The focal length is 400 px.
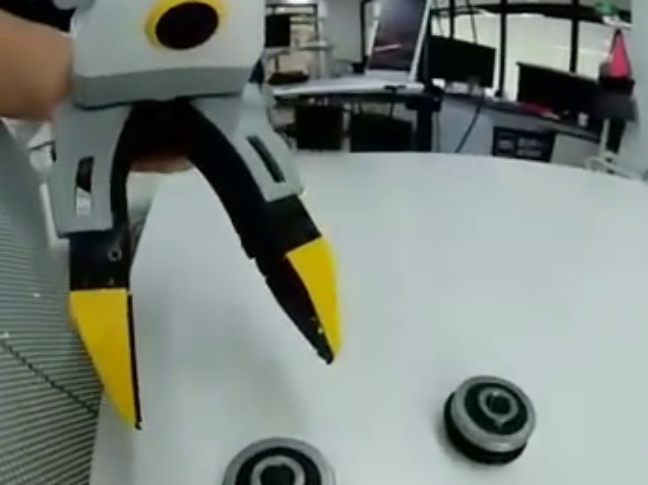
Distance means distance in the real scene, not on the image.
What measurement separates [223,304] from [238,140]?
0.122m

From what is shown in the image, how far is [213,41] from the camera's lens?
130 millimetres

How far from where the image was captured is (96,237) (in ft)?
0.401

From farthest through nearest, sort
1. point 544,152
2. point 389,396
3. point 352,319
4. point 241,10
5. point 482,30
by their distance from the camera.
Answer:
point 482,30
point 544,152
point 352,319
point 389,396
point 241,10

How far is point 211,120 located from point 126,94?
0.038m

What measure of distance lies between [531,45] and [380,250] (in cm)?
392.0

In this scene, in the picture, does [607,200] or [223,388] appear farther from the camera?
[607,200]

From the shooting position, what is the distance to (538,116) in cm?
186.9

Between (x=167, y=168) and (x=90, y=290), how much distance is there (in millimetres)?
90

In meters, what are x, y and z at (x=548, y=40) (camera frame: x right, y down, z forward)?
(2.056, -1.988, 2.883)

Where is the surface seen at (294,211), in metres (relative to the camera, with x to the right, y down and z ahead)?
(-0.012, -0.013, 0.160)

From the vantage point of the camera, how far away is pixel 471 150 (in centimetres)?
189.2

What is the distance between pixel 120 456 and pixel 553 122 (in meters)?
2.295

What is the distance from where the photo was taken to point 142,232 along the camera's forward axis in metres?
0.355

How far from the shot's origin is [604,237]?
0.398 m

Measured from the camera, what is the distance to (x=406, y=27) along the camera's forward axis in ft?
2.222

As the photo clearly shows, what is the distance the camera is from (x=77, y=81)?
11.7 cm

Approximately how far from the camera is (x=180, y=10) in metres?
0.113

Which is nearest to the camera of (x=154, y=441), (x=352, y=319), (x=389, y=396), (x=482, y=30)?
(x=154, y=441)

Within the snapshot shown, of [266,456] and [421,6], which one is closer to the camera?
[266,456]

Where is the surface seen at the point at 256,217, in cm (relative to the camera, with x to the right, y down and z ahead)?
(-2.7, -1.1, 16.0)

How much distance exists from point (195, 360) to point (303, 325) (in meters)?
0.077

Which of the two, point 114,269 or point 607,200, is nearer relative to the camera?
point 114,269
